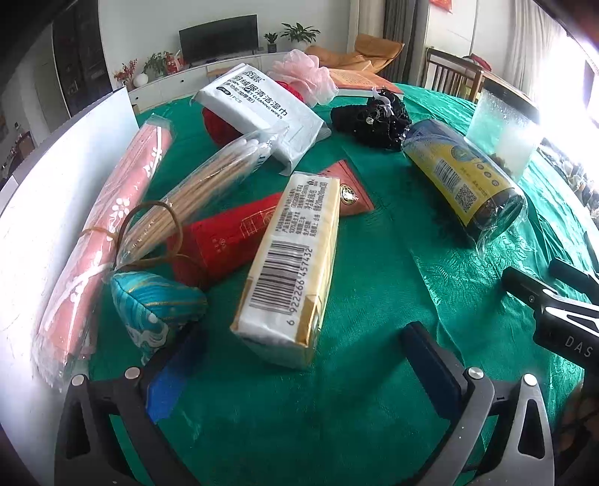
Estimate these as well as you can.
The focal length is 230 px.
Prompt: What depth does the camera see the tissue pack at [292, 262] at, in cm? Number only.
Response: 7

Prompt: Could you estimate how far point [407, 132] is from the camera, in cm? Number only.
Response: 16

Prompt: Work out which of point [180, 87] and point [349, 307] is closer to the camera.
Response: point [349, 307]

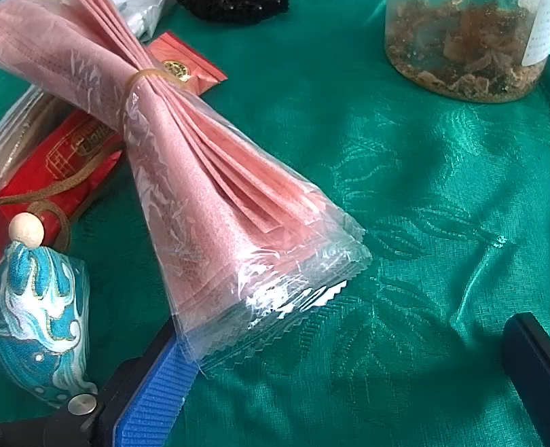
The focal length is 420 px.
Prompt: What depth does the camera see point [432, 133] at, in cm? Number only.
Response: 15

Prompt: Could you estimate how far point [145, 102] is from the camera, in cm? Number only.
Response: 11

Prompt: Work out which of point [349, 40] and point [295, 291] is closer to the camera.
Response: point [295, 291]

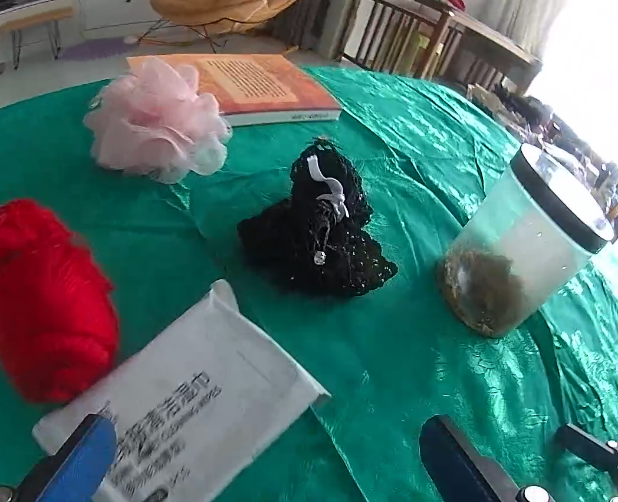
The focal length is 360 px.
Prompt: What depth does the camera see the green tablecloth at [320, 498] at, in cm? Number only.
Response: 14

Prompt: Could you estimate how far the orange book at [255, 85] is from the camera, in cm? Number only.
Response: 36

Prompt: Work out which of point [243, 266] and the red yarn ball at [43, 303] is closer to the camera.
Response: red yarn ball at [43, 303]

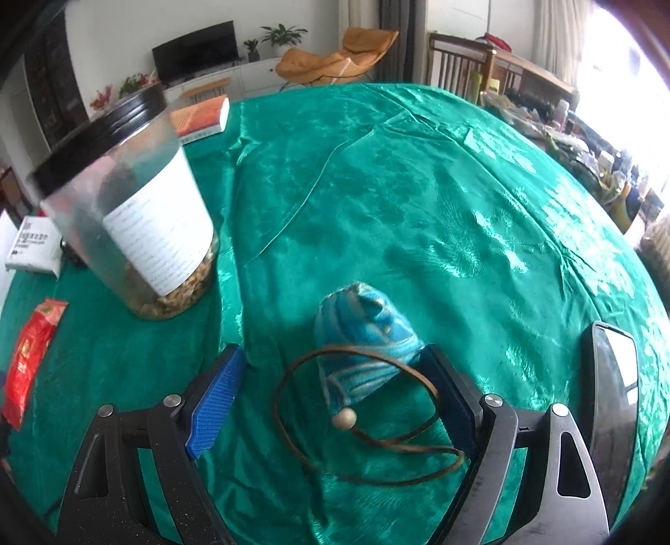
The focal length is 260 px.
Prompt: What depth does the camera see the small blue drawstring pouch at [366, 342] at, in cm? Number only.
Response: 9

Prompt: Could you estimate how far the wooden bead at [344, 418] is from the camera, in cm? Number only.
Response: 9

Prompt: Work out which of the orange book at [201, 117] and point [392, 157] is closer to the camera.
Response: point [392, 157]

